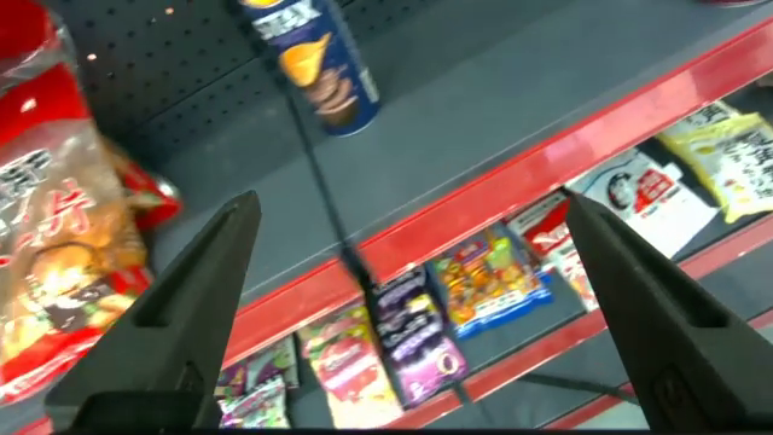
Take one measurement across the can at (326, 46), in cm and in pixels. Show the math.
True span ~ 6.7 cm
Opposite edges: (286, 74), (349, 31)
Apparent span = sqrt((349 - 286)**2 + (74 - 31)**2) = 76 px
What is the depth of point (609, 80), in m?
0.310
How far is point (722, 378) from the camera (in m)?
0.068
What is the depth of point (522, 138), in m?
0.309
